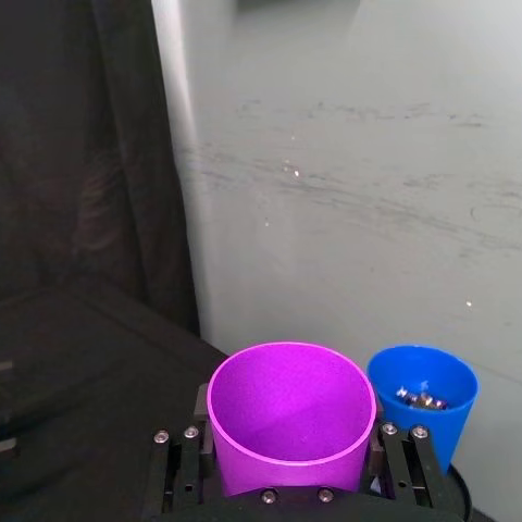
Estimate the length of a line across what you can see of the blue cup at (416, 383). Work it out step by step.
Real size: about 6.4 cm
Edge pixels: (381, 351), (463, 425)
Size in the image = sqrt((463 - 381)^2 + (425 - 351)^2) = 110 px
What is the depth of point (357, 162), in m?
0.65
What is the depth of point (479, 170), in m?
0.52
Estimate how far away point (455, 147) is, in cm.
53.2
